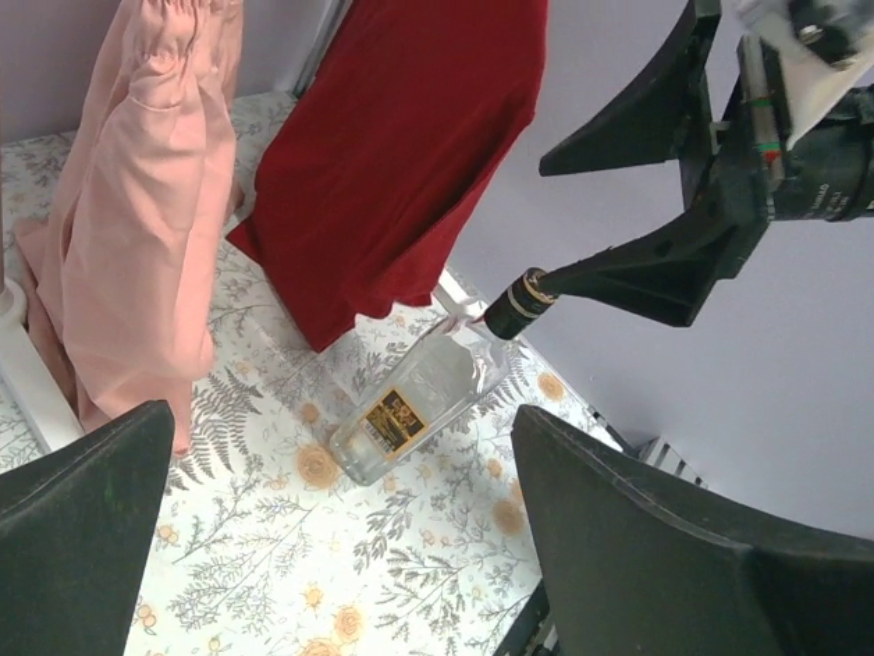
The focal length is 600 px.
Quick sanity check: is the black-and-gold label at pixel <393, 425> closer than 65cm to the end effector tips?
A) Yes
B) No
A)
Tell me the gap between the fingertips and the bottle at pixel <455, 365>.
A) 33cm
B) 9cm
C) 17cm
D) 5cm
A)
